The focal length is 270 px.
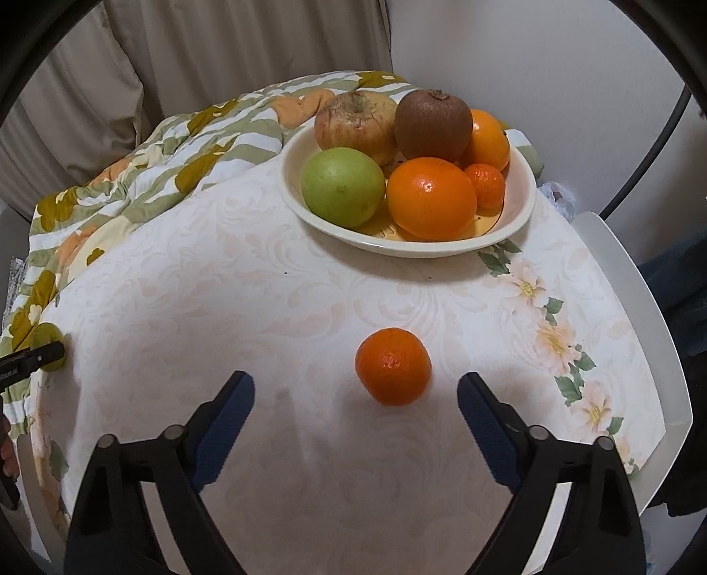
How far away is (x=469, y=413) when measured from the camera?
0.298 ft

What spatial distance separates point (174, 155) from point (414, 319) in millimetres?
951

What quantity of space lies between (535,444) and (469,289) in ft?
0.384

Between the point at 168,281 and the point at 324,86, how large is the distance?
88.1cm

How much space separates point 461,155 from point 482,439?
18.3cm

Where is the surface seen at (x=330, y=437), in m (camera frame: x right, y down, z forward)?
(-0.013, 0.071, 0.129)

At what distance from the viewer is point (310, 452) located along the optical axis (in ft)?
0.413

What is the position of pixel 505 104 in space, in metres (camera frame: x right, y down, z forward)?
(0.446, -0.585, 0.548)

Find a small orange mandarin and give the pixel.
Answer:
(393, 366)

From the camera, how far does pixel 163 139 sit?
69.2cm

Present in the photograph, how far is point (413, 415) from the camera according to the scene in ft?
0.430

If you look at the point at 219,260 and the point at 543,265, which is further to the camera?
the point at 219,260

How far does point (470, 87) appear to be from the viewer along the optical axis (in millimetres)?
624

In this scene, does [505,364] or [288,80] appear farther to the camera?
[288,80]

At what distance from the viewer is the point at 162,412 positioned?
138 millimetres

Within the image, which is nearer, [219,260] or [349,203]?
[349,203]

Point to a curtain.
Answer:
[221,58]

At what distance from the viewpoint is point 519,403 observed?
126mm

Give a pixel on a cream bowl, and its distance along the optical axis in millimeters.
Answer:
(520,199), 158 millimeters

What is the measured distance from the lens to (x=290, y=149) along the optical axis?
19.3 centimetres
